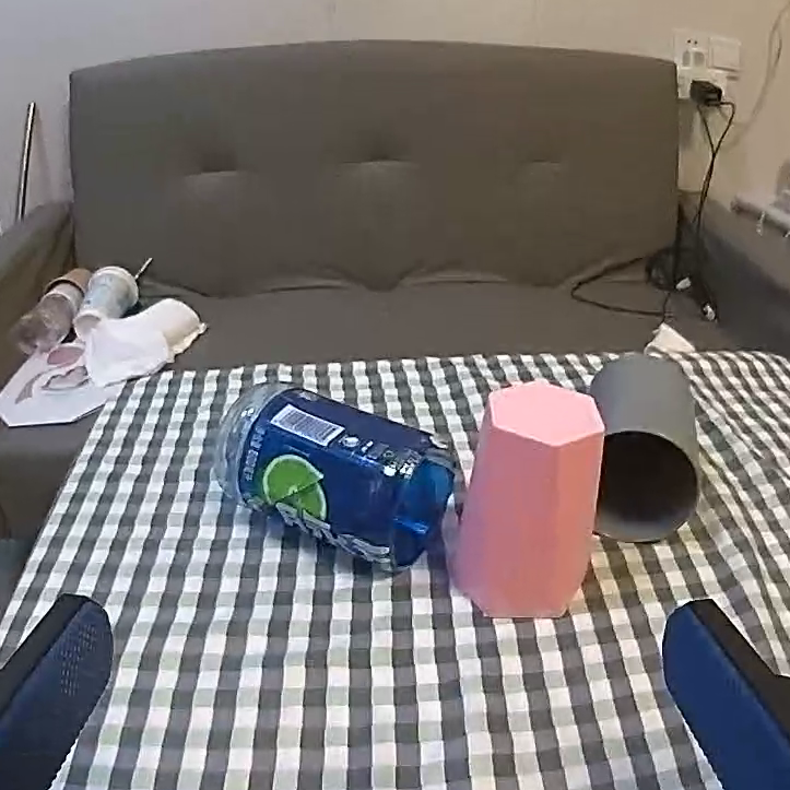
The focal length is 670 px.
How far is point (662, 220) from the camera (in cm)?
119.9
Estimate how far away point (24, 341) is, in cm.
98.4
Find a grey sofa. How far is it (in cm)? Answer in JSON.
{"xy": [368, 178], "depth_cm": 114.4}
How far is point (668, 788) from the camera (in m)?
0.216
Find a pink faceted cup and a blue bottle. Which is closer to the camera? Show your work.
Pink faceted cup: pixel (529, 500), depth ≈ 27.1 cm
Blue bottle: pixel (341, 475), depth ≈ 30.7 cm
Comparison: 27.1 < 30.7
Answer: pink faceted cup
